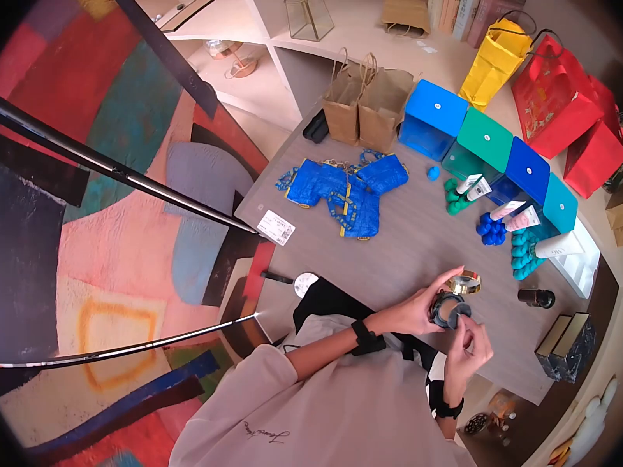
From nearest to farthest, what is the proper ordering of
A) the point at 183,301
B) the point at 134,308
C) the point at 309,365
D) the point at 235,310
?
the point at 309,365 → the point at 134,308 → the point at 183,301 → the point at 235,310

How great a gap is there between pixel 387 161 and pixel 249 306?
92.4cm

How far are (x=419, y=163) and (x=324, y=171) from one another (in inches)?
8.70

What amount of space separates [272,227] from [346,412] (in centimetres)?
40.6

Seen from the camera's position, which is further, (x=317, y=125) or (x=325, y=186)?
(x=317, y=125)

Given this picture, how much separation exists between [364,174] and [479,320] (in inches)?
16.65

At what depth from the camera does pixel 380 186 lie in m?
0.47

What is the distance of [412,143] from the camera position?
1.641ft

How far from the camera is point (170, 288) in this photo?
56.1 cm

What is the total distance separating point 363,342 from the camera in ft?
1.30

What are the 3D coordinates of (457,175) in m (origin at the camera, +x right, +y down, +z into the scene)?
(0.334, -0.133, 0.464)

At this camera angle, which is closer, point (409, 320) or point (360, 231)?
point (409, 320)

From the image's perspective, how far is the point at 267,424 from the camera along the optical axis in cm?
21.1

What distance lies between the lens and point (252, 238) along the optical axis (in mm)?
949

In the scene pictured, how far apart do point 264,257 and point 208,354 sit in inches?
21.58

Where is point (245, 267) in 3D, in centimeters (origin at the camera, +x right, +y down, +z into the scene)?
(-27.5, 14.3, 96.4)

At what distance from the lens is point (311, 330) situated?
596 mm

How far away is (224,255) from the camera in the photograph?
78.4cm

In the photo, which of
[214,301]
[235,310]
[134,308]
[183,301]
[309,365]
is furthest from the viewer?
[235,310]

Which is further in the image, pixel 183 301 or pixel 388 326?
pixel 183 301

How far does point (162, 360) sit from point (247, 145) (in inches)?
34.15

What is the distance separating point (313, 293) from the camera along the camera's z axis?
2.395 ft

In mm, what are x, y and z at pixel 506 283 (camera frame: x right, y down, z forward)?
(451, 117, 408)
